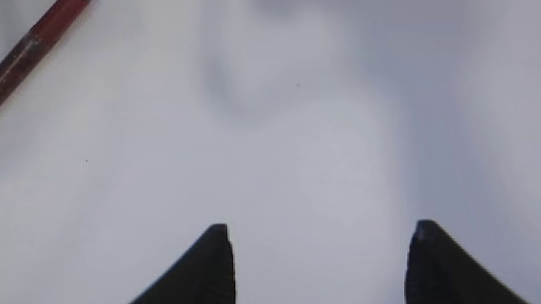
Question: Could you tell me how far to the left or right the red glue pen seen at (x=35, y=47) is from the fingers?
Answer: Roughly 15.0 cm to the left.

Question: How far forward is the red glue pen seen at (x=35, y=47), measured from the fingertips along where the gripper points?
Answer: Around 17.7 cm forward.

